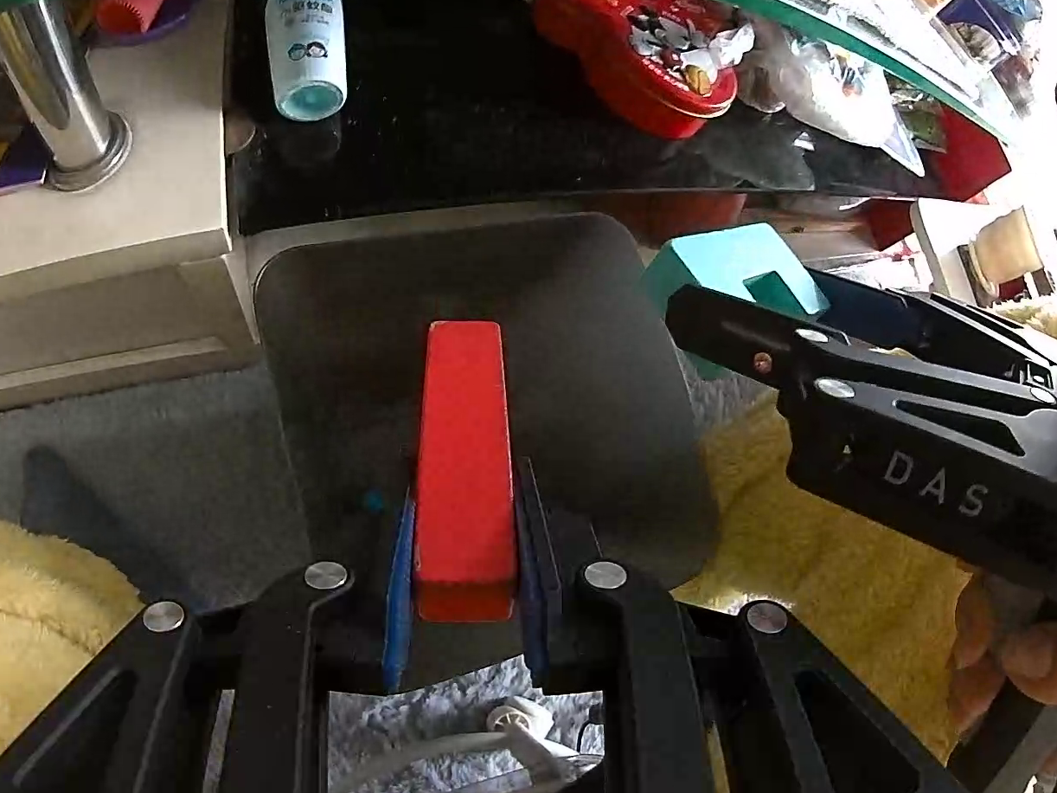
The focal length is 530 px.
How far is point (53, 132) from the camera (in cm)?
17.7
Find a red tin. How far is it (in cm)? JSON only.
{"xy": [630, 51], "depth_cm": 28.7}
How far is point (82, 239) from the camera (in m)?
0.203
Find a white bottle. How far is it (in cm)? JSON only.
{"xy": [304, 41], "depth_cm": 23.2}
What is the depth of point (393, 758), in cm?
33.3
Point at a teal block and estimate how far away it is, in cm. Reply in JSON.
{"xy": [726, 271], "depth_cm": 14.6}
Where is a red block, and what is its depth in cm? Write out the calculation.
Location: (464, 449)
Endpoints: (415, 472), (513, 472)
Size in the image = 513 − 415 = 98 px
Physical size ≈ 2.0 cm
Depth = focal length × physical size ÷ size in the image = 530 × 2.0 ÷ 98 = 10.8 cm
